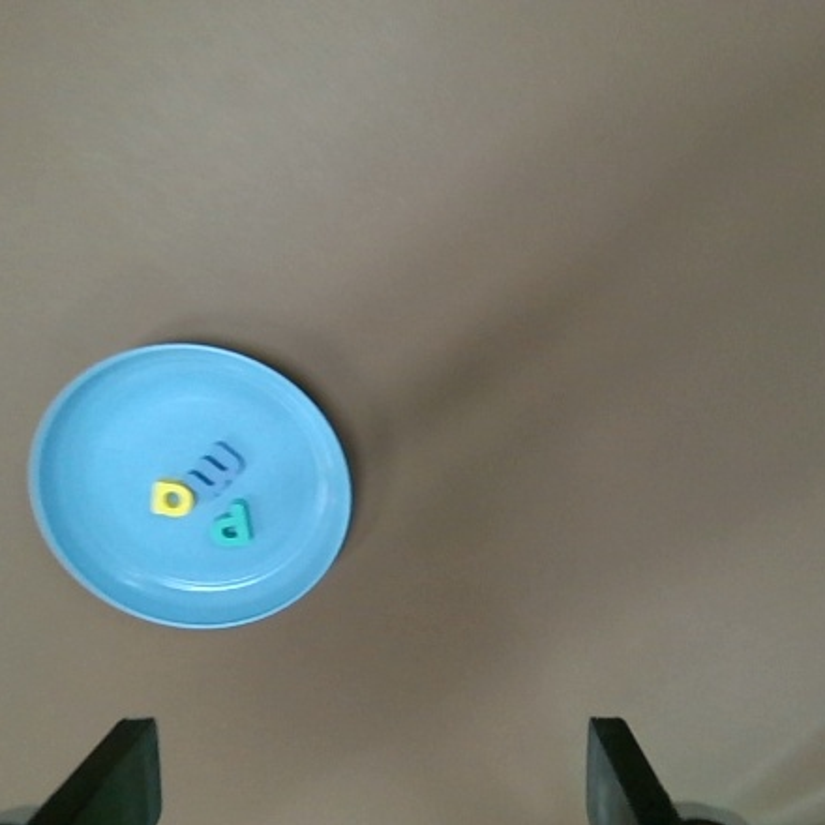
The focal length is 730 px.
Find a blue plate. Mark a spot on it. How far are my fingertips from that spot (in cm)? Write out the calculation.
Where the fingertips would meet: pixel (376, 733), depth ≈ 16.4 cm
Blue plate: pixel (188, 413), depth ≈ 46.3 cm
Ahead = object depth - fingertip depth = 46.3 - 16.4 = 29.9 cm
Right of the fingertips ≈ -13.9 cm
Down from the fingertips ≈ -9.1 cm
Distance = sqrt(ahead^2 + right^2 + down^2) = sqrt(29.9^2 + (-13.9)^2 + (-9.1)^2) = 34.2 cm
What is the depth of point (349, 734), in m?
0.566
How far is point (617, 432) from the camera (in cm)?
49.7
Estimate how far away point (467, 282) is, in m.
0.453
